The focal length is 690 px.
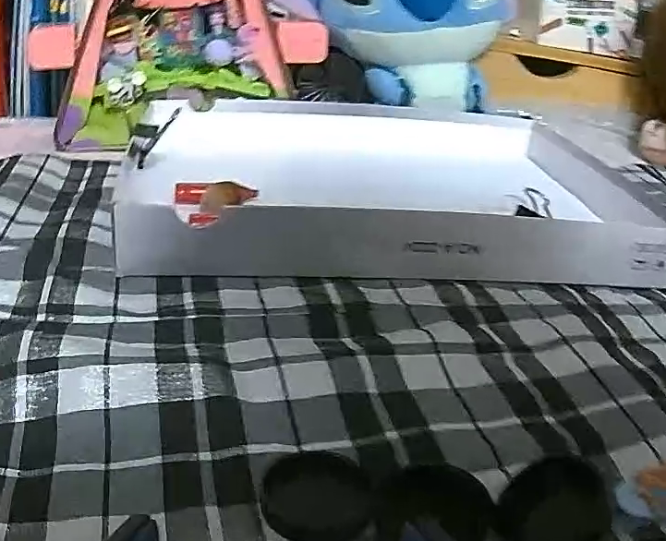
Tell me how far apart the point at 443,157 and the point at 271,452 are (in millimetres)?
342

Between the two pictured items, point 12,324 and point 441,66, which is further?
point 441,66

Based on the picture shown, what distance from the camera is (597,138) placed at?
64.0 cm

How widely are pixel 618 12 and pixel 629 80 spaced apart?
7.4 centimetres

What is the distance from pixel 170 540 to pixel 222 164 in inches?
11.82

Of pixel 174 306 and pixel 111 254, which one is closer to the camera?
pixel 174 306

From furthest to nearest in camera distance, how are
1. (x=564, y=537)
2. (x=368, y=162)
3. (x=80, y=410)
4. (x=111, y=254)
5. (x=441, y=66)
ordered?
1. (x=441, y=66)
2. (x=368, y=162)
3. (x=111, y=254)
4. (x=80, y=410)
5. (x=564, y=537)

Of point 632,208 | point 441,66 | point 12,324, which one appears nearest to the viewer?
point 12,324

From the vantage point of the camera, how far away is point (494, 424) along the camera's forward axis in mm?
232

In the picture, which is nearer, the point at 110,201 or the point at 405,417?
the point at 405,417

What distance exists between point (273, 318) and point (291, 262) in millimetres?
36

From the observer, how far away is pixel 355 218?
30.6 centimetres

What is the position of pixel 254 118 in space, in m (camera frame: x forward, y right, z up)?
(0.497, -0.056, 0.112)

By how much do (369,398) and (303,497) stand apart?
5.5cm

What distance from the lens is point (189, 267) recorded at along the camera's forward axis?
0.302 meters

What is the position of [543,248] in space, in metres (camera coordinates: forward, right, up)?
(0.328, 0.103, 0.012)

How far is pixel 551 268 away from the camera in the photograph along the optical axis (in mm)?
333

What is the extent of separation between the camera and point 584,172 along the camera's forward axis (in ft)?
1.538

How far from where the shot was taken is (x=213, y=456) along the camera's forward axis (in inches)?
8.10

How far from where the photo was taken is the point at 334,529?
0.182 m

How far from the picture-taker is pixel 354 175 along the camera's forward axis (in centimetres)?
44.5

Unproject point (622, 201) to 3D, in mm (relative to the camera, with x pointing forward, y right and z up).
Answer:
(420, 187, 49)

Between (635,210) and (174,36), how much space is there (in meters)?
0.344
